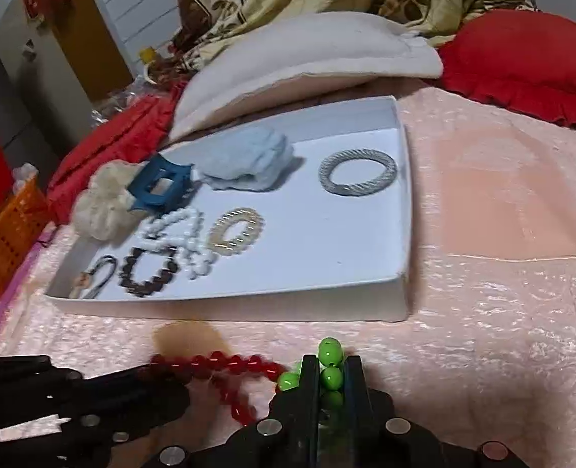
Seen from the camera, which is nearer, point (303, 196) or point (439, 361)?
point (439, 361)

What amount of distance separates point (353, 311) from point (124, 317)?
7.00 inches

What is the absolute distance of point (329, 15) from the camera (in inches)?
15.13

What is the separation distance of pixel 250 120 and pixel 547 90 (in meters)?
0.380

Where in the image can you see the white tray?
[403,251]

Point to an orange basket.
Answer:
(6, 240)

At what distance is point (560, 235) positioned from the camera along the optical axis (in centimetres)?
13.0

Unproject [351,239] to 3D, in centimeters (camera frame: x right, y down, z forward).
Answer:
(3.9, 0.3, 18.9)

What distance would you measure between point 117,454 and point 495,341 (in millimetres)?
218

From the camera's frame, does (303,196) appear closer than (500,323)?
No

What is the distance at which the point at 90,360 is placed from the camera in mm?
200

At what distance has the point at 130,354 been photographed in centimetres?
18.8

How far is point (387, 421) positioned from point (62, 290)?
0.340 meters

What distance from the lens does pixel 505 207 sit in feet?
0.517

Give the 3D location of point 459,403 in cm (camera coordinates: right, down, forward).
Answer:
(6.9, 6.7, 9.9)

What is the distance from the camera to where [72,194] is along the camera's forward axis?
432 millimetres

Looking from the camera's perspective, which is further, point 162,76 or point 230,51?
point 162,76

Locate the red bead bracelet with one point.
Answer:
(220, 365)

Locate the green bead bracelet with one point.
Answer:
(330, 350)

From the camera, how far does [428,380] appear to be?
0.367ft

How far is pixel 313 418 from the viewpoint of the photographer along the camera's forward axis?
0.076 m
